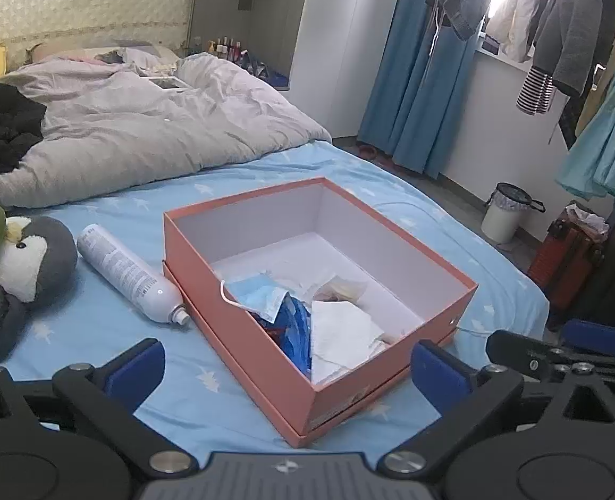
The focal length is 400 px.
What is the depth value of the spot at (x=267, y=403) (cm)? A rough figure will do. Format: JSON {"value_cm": 42}
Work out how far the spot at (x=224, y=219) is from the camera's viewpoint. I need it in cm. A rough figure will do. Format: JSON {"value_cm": 61}
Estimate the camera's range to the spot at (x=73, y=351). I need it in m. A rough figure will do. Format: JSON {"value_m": 0.44}
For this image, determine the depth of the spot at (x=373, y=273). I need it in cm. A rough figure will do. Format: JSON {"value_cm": 68}
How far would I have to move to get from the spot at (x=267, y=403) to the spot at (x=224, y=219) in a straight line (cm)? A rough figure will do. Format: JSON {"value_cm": 30}
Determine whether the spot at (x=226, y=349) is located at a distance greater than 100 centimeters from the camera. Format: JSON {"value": false}
